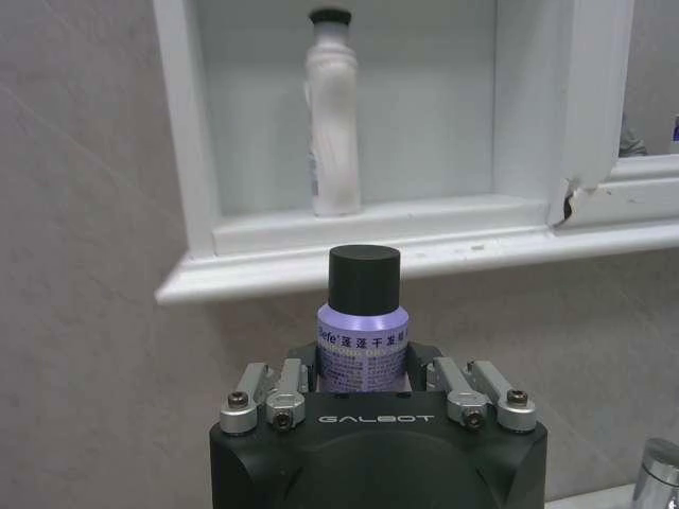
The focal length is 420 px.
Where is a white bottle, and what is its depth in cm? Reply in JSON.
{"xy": [332, 117], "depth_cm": 29.8}
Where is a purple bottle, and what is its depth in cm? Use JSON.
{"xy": [364, 340], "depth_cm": 17.7}
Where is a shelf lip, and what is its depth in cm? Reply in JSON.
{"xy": [423, 251], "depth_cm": 29.8}
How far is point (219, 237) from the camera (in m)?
0.287
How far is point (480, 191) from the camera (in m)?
0.414
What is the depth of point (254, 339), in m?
0.408
